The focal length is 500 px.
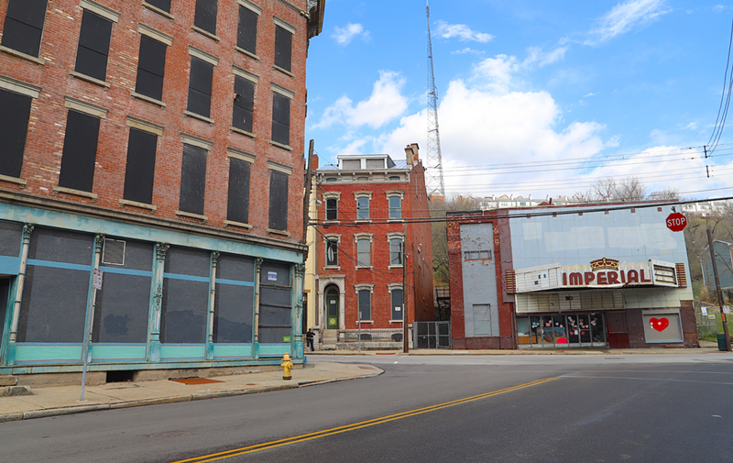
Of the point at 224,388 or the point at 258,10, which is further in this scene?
the point at 258,10

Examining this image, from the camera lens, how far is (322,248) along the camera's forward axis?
40469mm

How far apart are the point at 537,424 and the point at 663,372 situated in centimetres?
1166

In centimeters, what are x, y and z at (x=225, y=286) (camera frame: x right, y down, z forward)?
(-521, 204, 1848)

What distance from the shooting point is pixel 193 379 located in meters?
16.6

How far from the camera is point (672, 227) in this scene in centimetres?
3512

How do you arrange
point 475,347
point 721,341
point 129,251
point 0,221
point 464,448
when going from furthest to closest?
point 475,347
point 721,341
point 129,251
point 0,221
point 464,448

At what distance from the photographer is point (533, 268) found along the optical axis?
35.7 metres

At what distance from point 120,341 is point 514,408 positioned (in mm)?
11864

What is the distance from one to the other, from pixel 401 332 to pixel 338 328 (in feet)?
16.5

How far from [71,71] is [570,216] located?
107 ft

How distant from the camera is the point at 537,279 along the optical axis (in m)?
35.2

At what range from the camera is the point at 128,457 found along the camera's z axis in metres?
6.23

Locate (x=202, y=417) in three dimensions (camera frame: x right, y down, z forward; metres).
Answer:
(-3.15, 3.56, 9.54)

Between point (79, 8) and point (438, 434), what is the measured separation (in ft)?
54.2

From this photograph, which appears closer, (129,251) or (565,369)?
(129,251)

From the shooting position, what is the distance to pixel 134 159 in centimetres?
1664

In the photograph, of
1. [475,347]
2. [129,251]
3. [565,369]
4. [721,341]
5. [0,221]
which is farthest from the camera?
[475,347]

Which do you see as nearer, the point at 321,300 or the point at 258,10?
the point at 258,10

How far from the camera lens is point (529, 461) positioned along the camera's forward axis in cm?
603

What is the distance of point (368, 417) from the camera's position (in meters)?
8.98

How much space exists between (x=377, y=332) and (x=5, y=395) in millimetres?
28985

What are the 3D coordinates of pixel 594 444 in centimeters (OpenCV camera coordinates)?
(317, 296, 695)
